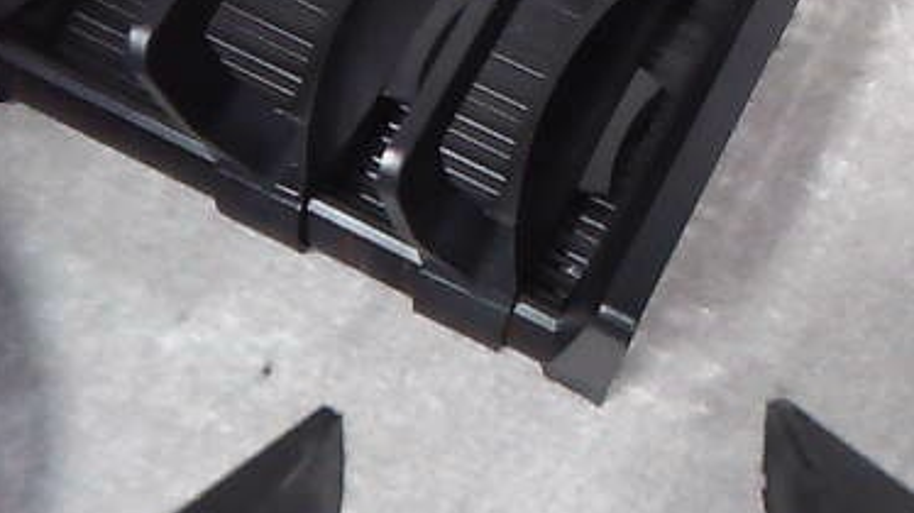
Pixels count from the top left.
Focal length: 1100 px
gap fingertips the black rack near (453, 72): 97mm
